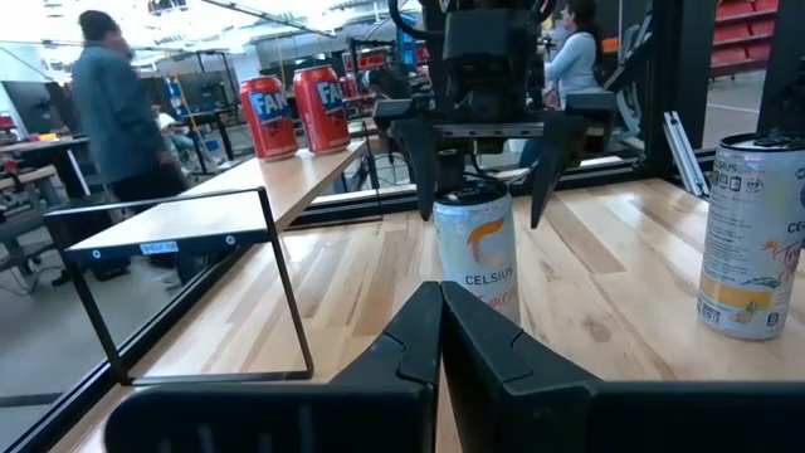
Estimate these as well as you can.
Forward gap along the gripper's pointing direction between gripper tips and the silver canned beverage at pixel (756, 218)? 0.177 meters
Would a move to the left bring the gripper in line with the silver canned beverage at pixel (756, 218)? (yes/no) No
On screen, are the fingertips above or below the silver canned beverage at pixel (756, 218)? Below
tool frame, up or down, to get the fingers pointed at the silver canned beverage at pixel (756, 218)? Down
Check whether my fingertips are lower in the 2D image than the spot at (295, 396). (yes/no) No
